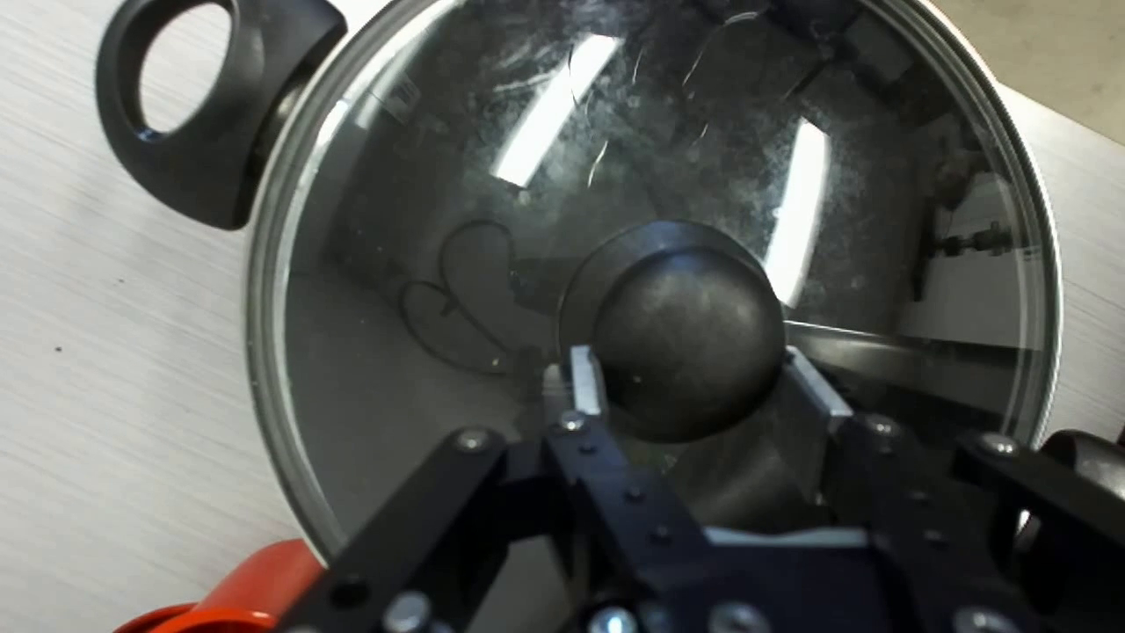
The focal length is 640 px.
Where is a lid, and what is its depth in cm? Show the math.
Position in the image: (584, 170)
Endpoints: (251, 294), (1033, 173)
Span in the image = sqrt((1033 - 251)^2 + (294 - 173)^2) = 791 px
Real span: about 24.3 cm
Distance = focal length * real span / span in the image = 640 * 24.3 / 791 = 19.7 cm
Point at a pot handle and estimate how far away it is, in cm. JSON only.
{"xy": [197, 163], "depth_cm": 19.6}
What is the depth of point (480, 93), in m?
0.19
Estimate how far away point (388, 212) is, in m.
0.20
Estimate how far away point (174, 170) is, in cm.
19.5
